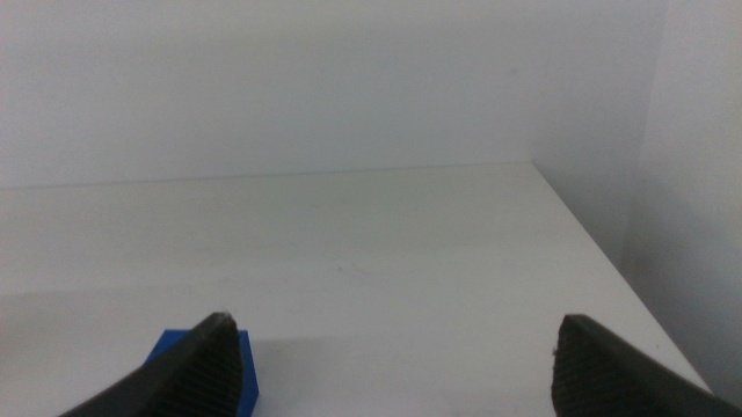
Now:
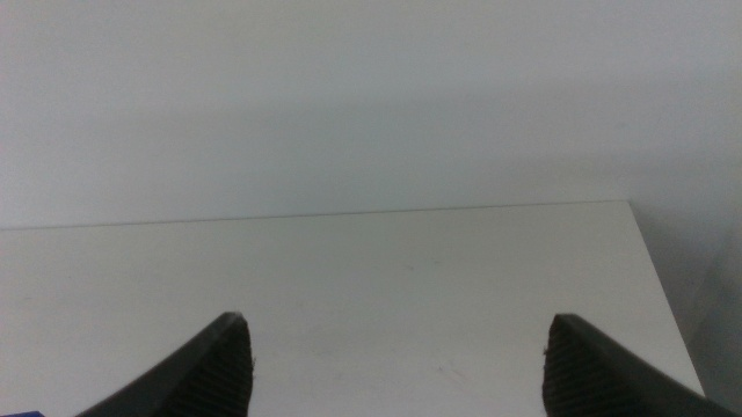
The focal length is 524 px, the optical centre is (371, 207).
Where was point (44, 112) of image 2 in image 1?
out of view
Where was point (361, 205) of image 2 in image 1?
[269, 171]
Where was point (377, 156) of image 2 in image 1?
[286, 108]
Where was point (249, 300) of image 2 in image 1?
[130, 238]
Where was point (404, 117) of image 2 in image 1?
[313, 61]
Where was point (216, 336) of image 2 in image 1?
on the gripper
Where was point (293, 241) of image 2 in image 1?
[191, 199]
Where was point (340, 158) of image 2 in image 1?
[248, 108]
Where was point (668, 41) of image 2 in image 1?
out of view
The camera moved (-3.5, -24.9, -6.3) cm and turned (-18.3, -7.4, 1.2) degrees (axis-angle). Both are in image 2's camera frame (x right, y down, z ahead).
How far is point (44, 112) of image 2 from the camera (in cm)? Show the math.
In image 1: out of view, so can't triangulate
Depth by eye ≈ 61.1 cm
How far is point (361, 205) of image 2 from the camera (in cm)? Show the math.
In image 1: (269, 171)
Lens distortion: small
Without the rotation = (269, 171) rotated by (18.3, 7.4, -1.2) degrees = (331, -3)
Parallax in y = -3 - 205 = -208 px
Pixels from centre = -3 - 207 = -210 px
Depth = (focal length · move down - pixels from centre · move ahead) / parallax = (524 · (-24.9) - (-210) · (-6.3)) / (-208) = (-13047.6 - 1323) / (-208) = -14370.6 / (-208) = 69.1 cm
